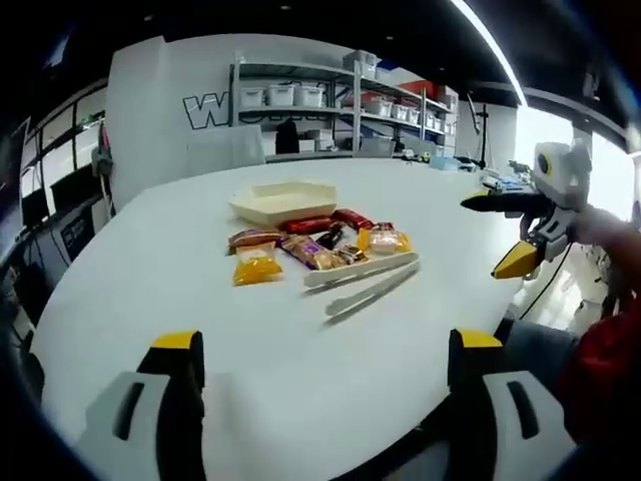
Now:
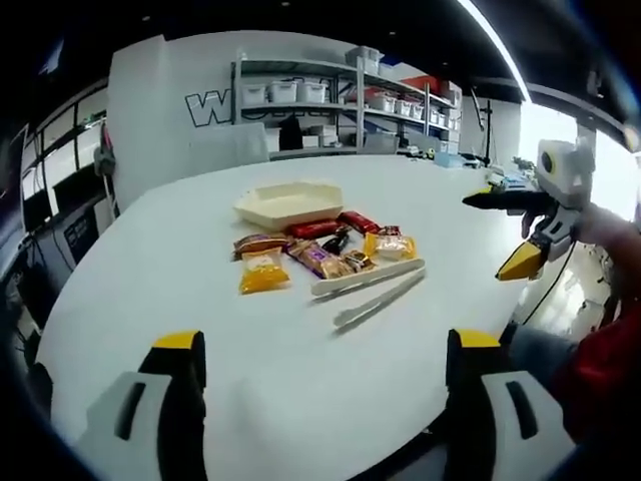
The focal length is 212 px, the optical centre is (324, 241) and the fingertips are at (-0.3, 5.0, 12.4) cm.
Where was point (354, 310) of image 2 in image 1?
[346, 299]
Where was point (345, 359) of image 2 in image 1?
[337, 349]
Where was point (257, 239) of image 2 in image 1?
[252, 234]
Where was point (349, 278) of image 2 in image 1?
[341, 269]
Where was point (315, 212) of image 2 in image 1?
[310, 209]
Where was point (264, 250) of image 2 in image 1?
[258, 244]
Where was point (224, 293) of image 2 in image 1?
[218, 285]
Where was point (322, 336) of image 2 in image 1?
[314, 326]
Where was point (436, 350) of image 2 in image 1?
[431, 343]
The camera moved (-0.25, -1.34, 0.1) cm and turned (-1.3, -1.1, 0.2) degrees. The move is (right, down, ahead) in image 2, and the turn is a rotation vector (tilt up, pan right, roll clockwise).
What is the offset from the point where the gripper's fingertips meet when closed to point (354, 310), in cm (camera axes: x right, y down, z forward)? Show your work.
Match in image 1: (346, 299)
Lens distortion: too large to triangulate
Depth by eye ~ 17.4 cm
Right of the camera ~ 2.5 cm
Down from the camera ~ 5.9 cm
Offset = (right, down, depth) - fingertips = (2.5, 5.9, 17.4) - (-0.3, 5.0, 12.4) = (2.8, 0.9, 5.0) cm
Between the fingers? no
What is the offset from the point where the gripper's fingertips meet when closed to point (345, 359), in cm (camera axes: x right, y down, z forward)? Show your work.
Match in image 1: (337, 349)
Lens distortion: too large to triangulate
Depth by eye ~ 14.6 cm
Right of the camera ~ 1.6 cm
Down from the camera ~ 9.2 cm
Offset = (right, down, depth) - fingertips = (1.6, 9.2, 14.6) - (-0.3, 5.0, 12.4) = (1.9, 4.2, 2.2) cm
Between the fingers? no
